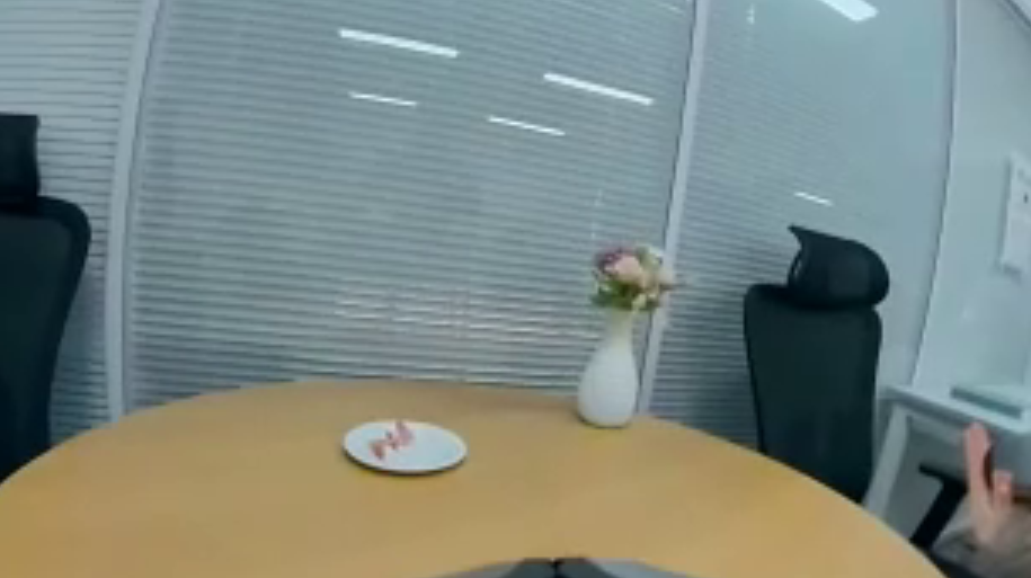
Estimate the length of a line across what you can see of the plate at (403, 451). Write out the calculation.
Real size ≈ 15.2 cm
Edge pixels: (343, 447), (464, 447)
Size in the image = 464 - 343 = 121 px
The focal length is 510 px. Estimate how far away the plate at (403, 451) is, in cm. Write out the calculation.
Depth = focal length · real size / size in the image = 510 · 15.2 / 121 = 64.1 cm
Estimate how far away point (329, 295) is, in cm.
90.8
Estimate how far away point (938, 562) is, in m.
0.920
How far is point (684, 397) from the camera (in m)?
1.150
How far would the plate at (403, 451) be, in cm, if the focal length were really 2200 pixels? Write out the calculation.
Depth = focal length · real size / size in the image = 2200 · 15.2 / 121 = 276.4 cm
